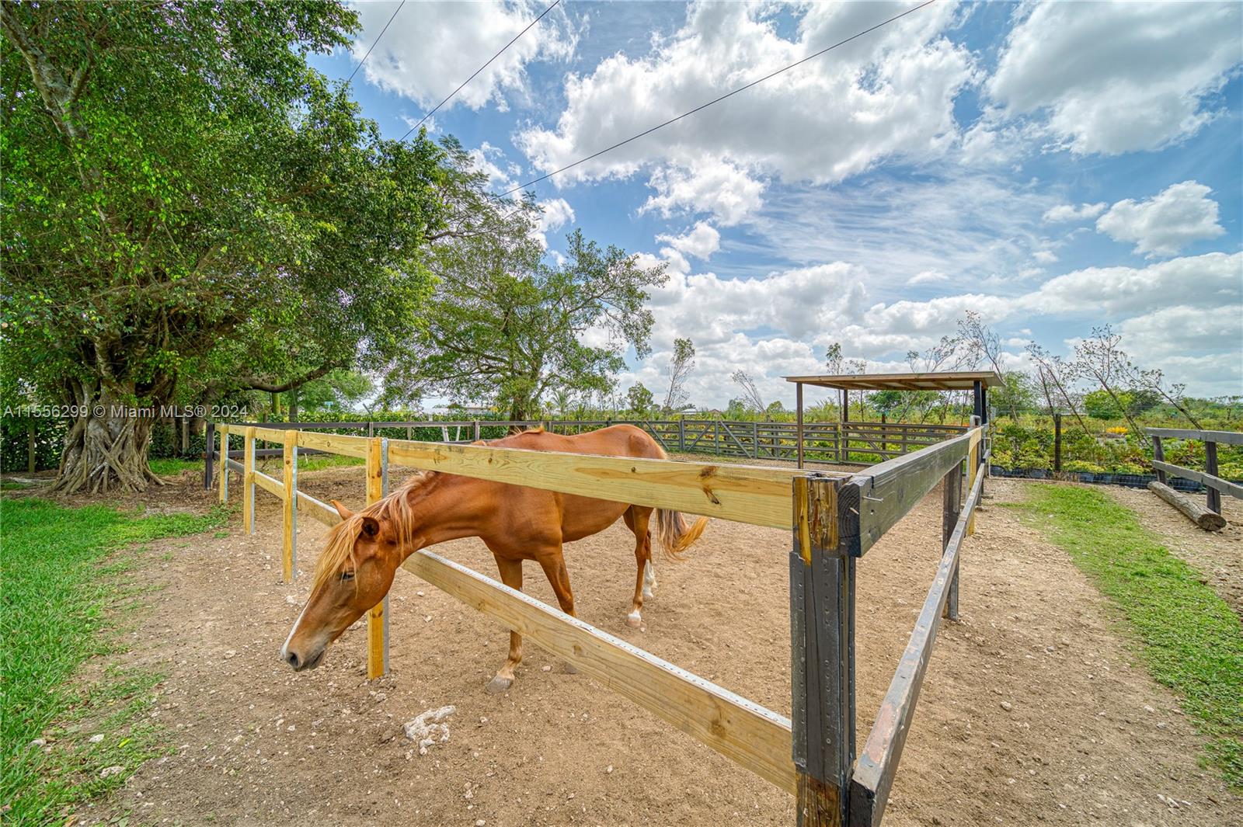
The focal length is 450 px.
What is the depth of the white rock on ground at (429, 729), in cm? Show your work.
Endpoints: (405, 734), (455, 709)
Actual size ≈ 27.2 cm
Size in pixels = √((455 - 405)² + (734 - 709)²) = 56 px
Distance = focal length · actual size / size in pixels = 450 · 27.2 / 56 = 218.6 cm
